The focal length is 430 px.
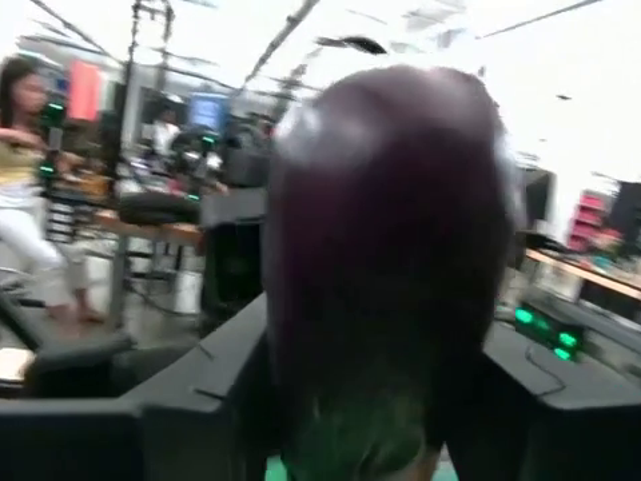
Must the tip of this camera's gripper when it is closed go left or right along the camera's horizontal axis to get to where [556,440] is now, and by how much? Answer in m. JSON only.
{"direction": "right", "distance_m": 0.024}

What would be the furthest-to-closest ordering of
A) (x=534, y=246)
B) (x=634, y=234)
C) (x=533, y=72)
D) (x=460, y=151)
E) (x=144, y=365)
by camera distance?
(x=533, y=72), (x=534, y=246), (x=634, y=234), (x=144, y=365), (x=460, y=151)

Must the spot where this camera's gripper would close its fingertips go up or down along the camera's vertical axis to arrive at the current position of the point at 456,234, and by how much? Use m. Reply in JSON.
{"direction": "up", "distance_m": 0.019}

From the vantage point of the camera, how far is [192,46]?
3.659 m

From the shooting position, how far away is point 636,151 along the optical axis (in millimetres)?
3697

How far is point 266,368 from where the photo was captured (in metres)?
0.084

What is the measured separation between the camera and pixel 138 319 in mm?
2591

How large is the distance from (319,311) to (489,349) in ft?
0.098

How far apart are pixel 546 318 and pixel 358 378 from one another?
12.116 feet

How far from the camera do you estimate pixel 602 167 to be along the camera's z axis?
3886 mm

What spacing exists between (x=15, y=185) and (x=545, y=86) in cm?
439.7

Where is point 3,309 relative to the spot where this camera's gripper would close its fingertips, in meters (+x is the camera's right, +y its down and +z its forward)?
(-0.409, 0.069, 0.419)

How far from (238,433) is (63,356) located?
0.431ft

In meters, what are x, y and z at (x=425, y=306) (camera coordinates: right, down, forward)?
(0.016, 0.010, 0.068)

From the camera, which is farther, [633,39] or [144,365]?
[633,39]

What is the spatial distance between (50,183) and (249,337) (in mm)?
2442

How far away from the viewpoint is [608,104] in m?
3.831

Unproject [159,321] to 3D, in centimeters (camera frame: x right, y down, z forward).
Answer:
(-99.5, 49.9, 262.9)

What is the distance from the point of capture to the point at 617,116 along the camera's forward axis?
12.449 ft

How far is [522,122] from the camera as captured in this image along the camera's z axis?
14.544 feet

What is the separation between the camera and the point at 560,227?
3.933 metres

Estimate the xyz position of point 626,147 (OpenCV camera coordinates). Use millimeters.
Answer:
(2595, -787, 3750)

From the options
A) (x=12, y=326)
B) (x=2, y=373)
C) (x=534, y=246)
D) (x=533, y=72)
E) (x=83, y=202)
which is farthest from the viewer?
(x=533, y=72)

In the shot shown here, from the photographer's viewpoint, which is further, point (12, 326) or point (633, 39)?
point (633, 39)

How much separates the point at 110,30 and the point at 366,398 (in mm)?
4464

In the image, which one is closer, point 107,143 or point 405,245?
point 405,245

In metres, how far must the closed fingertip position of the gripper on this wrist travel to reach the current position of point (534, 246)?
4.182
